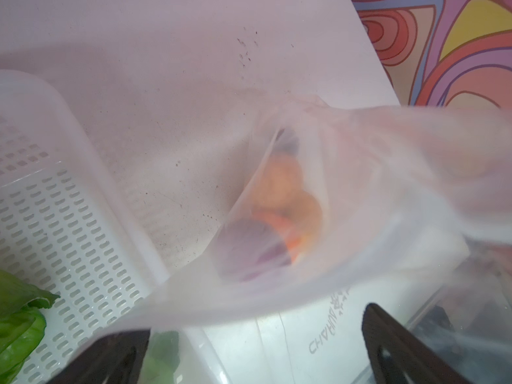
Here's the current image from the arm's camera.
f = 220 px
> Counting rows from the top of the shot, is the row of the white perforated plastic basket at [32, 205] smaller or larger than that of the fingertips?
Smaller
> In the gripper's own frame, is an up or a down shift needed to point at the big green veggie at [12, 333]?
down
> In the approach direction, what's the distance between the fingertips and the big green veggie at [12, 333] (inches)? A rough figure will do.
2
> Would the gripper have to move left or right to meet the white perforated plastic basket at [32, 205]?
left
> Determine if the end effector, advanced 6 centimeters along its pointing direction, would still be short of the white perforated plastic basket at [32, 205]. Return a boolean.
True
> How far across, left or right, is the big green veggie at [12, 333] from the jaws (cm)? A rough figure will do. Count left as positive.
19
